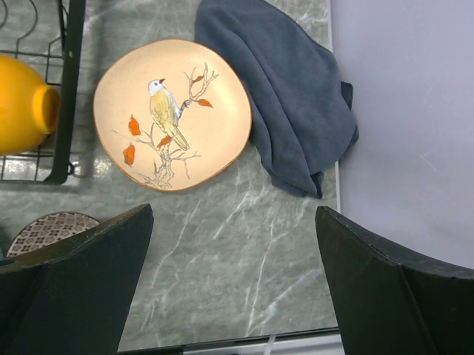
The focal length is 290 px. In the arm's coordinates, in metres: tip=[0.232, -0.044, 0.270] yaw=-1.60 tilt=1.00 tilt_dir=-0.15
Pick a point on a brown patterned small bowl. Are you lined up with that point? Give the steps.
Brown patterned small bowl: pixel (53, 227)
Going straight down, the gripper lands at: (206, 210)
Offset right in the image: about -0.170 m
Offset up in the image: about -0.019 m
Image right, in the arm's axes = (cos(yaw), sin(yaw)) = (cos(-1.60), sin(-1.60)) = (-0.029, -1.000)
Image up, in the arm's axes = (-sin(yaw), cos(yaw)) = (1.000, -0.029)
Move = offset right * image right + offset up * image up = -0.170 * (-0.029, -1.000) + (-0.019) * (1.000, -0.029) = (-0.014, 0.171) m
Target = tip + move = (0.232, -0.044) + (-0.014, 0.171) = (0.218, 0.127) m
Length of the move = sqrt((-0.014)^2 + 0.171^2) = 0.172 m
Lined up (within 0.02 m)? 0.172 >= 0.02, so no
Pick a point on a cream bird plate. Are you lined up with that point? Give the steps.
Cream bird plate: pixel (173, 117)
Going straight down, the gripper lands at: (206, 210)
Offset right in the image: about -0.047 m
Offset up in the image: about 0.126 m
Image right, in the arm's axes = (cos(yaw), sin(yaw)) = (cos(-1.60), sin(-1.60)) = (-0.029, -1.000)
Image up, in the arm's axes = (-sin(yaw), cos(yaw)) = (1.000, -0.029)
Move = offset right * image right + offset up * image up = -0.047 * (-0.029, -1.000) + 0.126 * (1.000, -0.029) = (0.127, 0.043) m
Target = tip + move = (0.232, -0.044) + (0.127, 0.043) = (0.359, -0.001) m
Length of the move = sqrt(0.127^2 + 0.043^2) = 0.134 m
Lined up (within 0.02 m)? 0.134 >= 0.02, so no
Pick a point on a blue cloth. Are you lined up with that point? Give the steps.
Blue cloth: pixel (304, 121)
Going straight down, the gripper lands at: (206, 210)
Offset right in the image: about 0.137 m
Offset up in the image: about 0.129 m
Image right, in the arm's axes = (cos(yaw), sin(yaw)) = (cos(-1.60), sin(-1.60)) = (-0.029, -1.000)
Image up, in the arm's axes = (-sin(yaw), cos(yaw)) = (1.000, -0.029)
Move = offset right * image right + offset up * image up = 0.137 * (-0.029, -1.000) + 0.129 * (1.000, -0.029) = (0.125, -0.141) m
Target = tip + move = (0.232, -0.044) + (0.125, -0.141) = (0.357, -0.185) m
Length of the move = sqrt(0.125^2 + (-0.141)^2) = 0.188 m
Lined up (within 0.02 m)? 0.188 >= 0.02, so no
